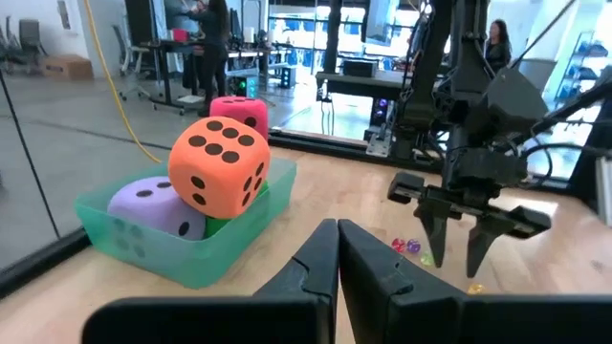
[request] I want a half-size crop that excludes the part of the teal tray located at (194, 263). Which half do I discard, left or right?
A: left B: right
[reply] A
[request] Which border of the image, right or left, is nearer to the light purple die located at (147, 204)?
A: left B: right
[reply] A
